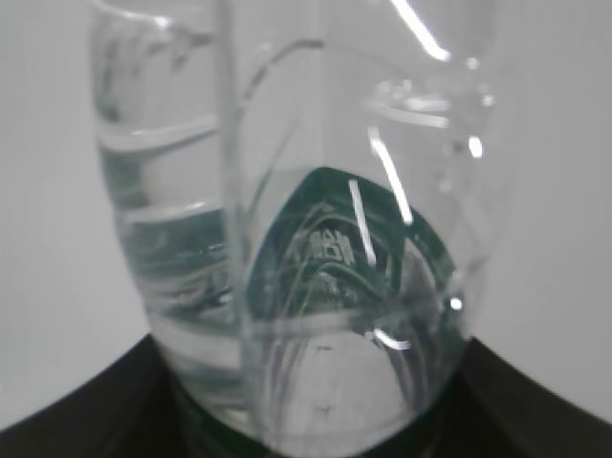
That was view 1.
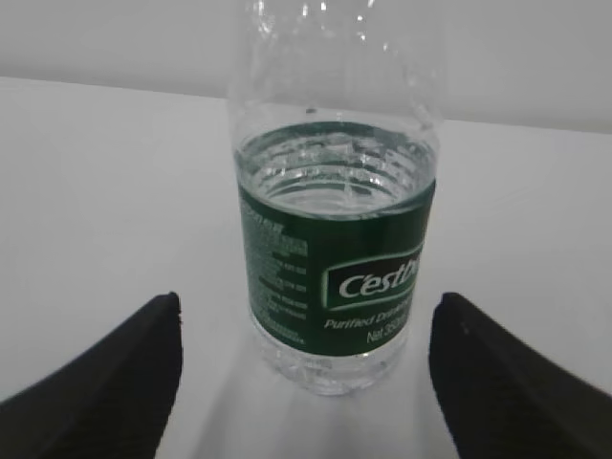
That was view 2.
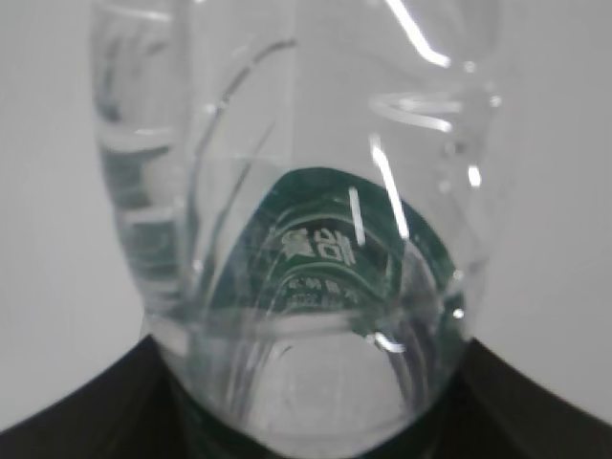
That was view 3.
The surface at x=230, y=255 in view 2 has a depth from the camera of 9.2 in.
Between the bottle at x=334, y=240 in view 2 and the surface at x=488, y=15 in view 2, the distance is 11.0 in.
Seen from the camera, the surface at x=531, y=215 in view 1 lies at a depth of 10.7 in.
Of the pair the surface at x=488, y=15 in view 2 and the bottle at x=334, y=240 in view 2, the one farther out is the surface at x=488, y=15 in view 2.
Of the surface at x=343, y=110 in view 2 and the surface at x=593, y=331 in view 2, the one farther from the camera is the surface at x=343, y=110 in view 2.
